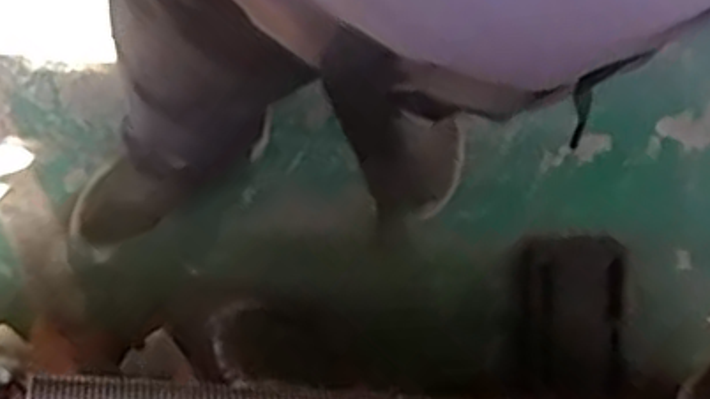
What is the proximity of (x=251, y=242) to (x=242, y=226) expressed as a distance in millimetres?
27

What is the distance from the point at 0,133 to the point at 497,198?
69.6 centimetres

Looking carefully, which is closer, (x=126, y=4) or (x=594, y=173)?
(x=126, y=4)

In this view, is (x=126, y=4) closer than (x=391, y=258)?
Yes

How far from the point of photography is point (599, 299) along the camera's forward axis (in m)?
1.406

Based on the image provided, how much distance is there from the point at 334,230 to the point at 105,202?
316 mm

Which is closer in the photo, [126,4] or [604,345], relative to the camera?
[126,4]

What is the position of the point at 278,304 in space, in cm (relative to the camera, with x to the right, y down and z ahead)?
(-10.0, 13.5, 137.3)

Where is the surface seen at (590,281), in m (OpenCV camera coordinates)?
(0.312, 0.107, 1.413)

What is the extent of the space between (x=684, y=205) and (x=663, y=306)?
0.141m

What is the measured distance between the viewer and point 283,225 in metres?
1.421

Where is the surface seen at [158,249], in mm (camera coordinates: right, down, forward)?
(-279, 70, 1490)

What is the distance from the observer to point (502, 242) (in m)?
1.438

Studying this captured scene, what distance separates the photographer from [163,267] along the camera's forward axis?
148.1cm

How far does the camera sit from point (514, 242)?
1437mm

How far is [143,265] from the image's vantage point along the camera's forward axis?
148.3 cm

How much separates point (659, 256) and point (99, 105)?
2.596ft

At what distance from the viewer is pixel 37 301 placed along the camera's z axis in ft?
4.764

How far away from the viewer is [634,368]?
137.9 centimetres

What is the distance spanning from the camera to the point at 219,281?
1.401 m

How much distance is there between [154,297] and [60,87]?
32.3 centimetres
